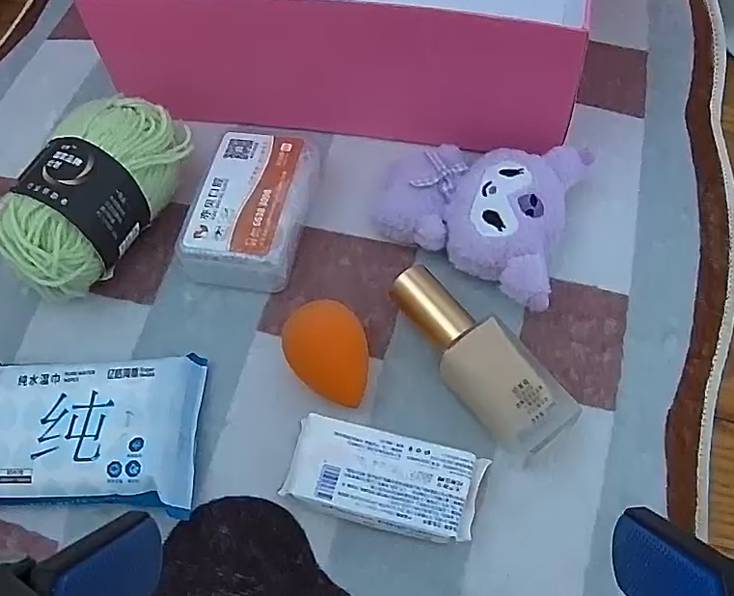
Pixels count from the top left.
Range to pixel 717,257 in m? Return JSON. Answer: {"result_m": 0.372}
Range to pixel 350,417 in m? Return JSON. Answer: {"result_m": 0.339}
Range to pixel 265,199 in m? Return JSON. Answer: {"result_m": 0.365}
Range to pixel 1,488 in m? Return JSON. Answer: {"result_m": 0.308}
